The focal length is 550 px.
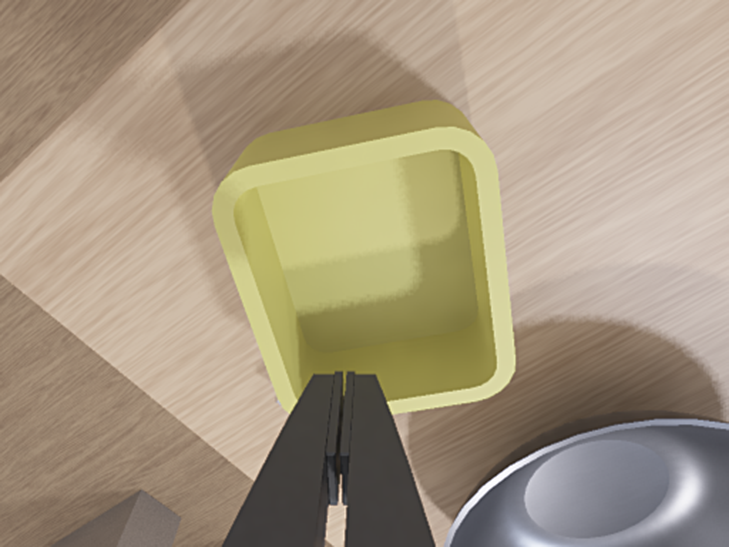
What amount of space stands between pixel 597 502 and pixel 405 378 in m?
0.16

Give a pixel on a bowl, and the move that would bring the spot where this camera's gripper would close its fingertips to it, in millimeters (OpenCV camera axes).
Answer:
(607, 486), offset (142, 85, 149)

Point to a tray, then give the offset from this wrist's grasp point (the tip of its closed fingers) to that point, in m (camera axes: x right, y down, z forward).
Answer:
(373, 255), offset (0.009, -0.043, 0.081)

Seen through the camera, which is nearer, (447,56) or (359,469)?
(359,469)

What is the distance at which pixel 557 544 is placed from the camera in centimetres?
33.0

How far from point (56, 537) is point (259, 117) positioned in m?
1.84

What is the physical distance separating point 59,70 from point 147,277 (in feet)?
3.11

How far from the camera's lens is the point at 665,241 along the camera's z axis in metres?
0.24

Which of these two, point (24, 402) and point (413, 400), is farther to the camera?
point (24, 402)

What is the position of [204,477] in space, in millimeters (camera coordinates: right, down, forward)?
(-437, 557, 1490)

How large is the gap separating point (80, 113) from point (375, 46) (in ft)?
0.39

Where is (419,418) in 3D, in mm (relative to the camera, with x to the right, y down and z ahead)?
(29, 76, 288)

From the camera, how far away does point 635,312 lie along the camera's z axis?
0.26m

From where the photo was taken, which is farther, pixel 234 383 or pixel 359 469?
pixel 234 383

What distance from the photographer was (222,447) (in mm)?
299

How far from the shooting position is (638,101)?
212mm

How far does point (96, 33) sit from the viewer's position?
37.92 inches

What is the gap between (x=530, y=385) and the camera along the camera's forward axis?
0.28m

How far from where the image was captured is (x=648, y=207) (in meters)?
0.23
